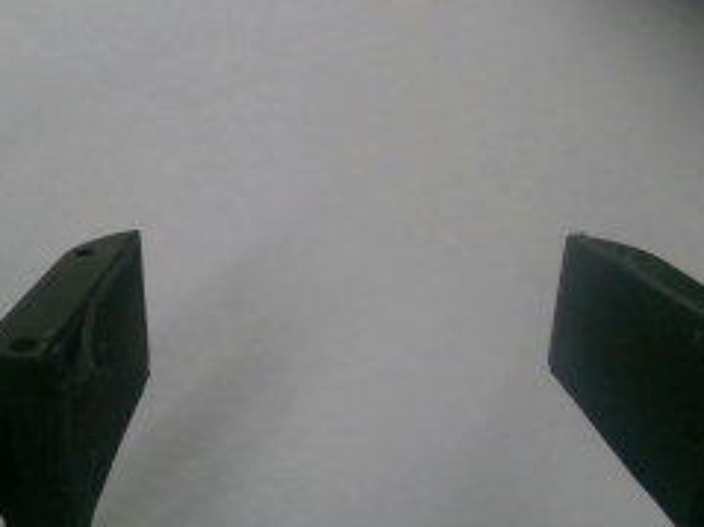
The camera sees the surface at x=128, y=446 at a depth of 139 mm.
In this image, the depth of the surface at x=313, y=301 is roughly 175 mm.
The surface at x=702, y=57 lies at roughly 315 mm from the camera.
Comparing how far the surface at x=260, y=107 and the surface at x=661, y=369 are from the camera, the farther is the surface at x=260, y=107.
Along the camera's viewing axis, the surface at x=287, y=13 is 229 mm out.
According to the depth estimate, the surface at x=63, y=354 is 67 mm from the camera.
